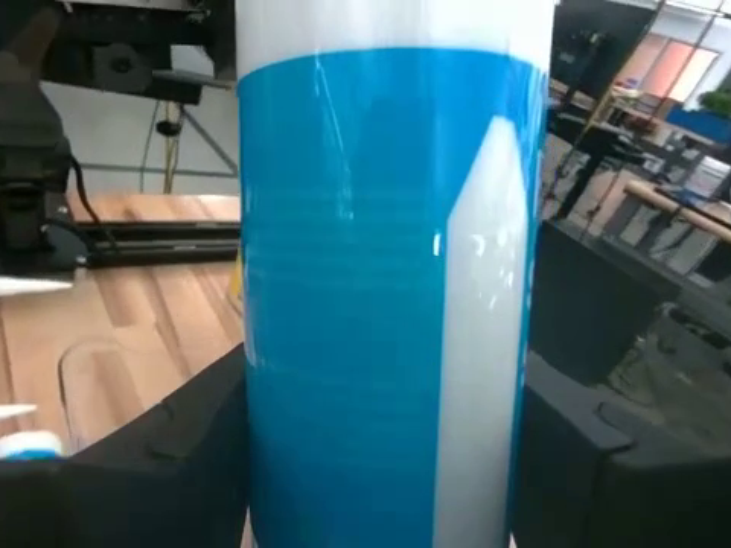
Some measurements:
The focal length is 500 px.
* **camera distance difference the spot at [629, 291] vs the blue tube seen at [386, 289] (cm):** 214
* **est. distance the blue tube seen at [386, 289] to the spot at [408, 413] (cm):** 2
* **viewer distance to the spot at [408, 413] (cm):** 7
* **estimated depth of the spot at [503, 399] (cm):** 8
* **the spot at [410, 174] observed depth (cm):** 7
